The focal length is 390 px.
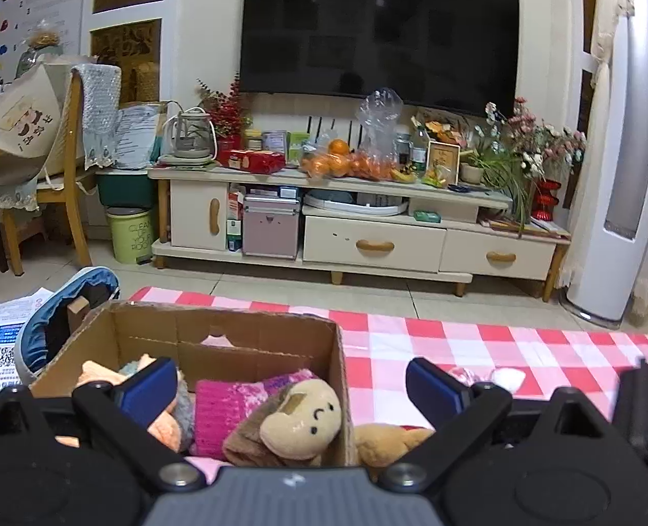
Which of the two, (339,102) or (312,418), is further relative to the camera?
(339,102)

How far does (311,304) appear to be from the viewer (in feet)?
4.099

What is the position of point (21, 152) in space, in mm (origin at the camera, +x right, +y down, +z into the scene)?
(-986, -372, 934)

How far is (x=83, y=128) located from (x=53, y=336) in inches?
37.76

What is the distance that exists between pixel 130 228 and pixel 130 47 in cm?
79.5

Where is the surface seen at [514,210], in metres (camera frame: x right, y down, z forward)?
(0.726, -0.197, 1.323)

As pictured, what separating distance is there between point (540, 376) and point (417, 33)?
1.303 metres

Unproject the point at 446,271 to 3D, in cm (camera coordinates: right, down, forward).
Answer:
(44.7, 3.0, 134.9)

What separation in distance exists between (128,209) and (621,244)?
1914 mm

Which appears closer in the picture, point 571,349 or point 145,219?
point 571,349

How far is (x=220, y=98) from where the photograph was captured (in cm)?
135.8

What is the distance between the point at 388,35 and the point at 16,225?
1642 mm

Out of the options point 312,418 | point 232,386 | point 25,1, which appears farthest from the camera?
point 25,1

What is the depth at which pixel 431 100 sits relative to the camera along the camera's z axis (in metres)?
1.332

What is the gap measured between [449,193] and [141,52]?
134.7 cm

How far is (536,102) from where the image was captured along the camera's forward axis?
1.334m

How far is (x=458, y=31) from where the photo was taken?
3.971 feet

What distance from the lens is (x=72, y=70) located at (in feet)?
3.073

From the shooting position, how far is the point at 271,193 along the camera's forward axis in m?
1.255

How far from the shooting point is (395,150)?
1.273m

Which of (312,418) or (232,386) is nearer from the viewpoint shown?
(312,418)

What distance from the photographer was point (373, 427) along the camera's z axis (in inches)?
8.93

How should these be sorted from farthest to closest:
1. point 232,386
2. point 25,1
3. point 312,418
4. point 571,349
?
point 25,1 > point 571,349 > point 232,386 > point 312,418
